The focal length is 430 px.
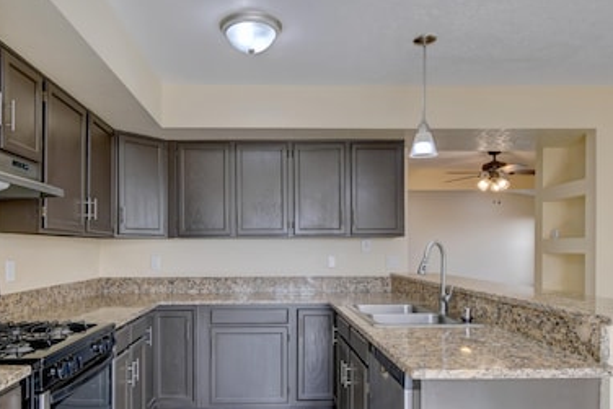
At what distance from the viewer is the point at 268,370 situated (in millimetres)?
3146

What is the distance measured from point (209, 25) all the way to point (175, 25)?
190mm

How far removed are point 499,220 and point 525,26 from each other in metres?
7.00

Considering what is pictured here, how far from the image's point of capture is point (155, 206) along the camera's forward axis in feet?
11.4

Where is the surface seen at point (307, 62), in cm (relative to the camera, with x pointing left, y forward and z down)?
(1, 297, -92)

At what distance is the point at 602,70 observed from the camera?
127 inches

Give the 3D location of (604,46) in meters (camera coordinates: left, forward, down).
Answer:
(-1.80, 2.86, -0.94)

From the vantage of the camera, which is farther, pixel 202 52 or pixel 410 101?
pixel 410 101

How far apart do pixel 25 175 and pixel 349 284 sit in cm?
265

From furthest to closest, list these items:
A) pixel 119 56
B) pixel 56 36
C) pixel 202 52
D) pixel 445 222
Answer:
pixel 445 222, pixel 202 52, pixel 119 56, pixel 56 36

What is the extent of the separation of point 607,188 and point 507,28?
169 centimetres

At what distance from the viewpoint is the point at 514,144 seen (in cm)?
405

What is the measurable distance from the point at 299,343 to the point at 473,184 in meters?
6.00

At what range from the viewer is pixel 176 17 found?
2389 millimetres

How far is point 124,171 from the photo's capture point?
3.29 m

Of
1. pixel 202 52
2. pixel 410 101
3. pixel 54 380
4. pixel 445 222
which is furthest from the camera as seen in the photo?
pixel 445 222

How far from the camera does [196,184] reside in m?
3.61

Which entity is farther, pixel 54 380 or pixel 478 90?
pixel 478 90

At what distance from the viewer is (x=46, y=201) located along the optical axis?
87.2 inches

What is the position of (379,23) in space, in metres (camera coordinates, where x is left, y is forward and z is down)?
(-0.38, 2.50, -0.97)

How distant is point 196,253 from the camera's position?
3.80 meters

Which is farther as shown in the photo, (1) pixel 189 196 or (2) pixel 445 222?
(2) pixel 445 222

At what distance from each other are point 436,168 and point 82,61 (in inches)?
249
